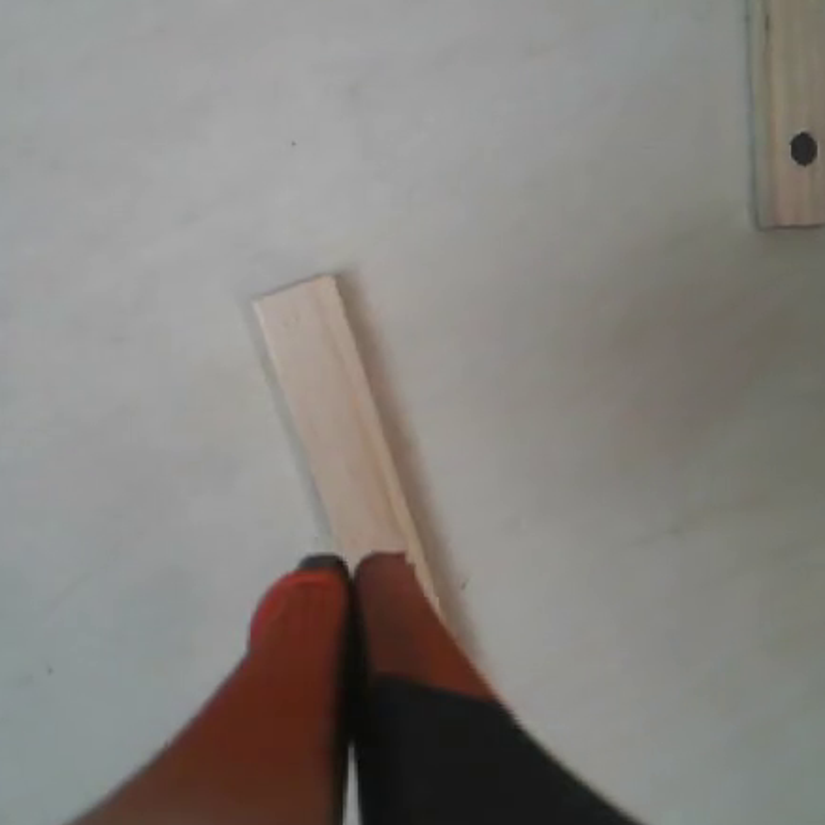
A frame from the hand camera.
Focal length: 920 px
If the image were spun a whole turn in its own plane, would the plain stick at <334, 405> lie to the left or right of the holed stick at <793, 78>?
Left.

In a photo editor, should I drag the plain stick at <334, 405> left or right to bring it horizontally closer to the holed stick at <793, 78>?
Right.

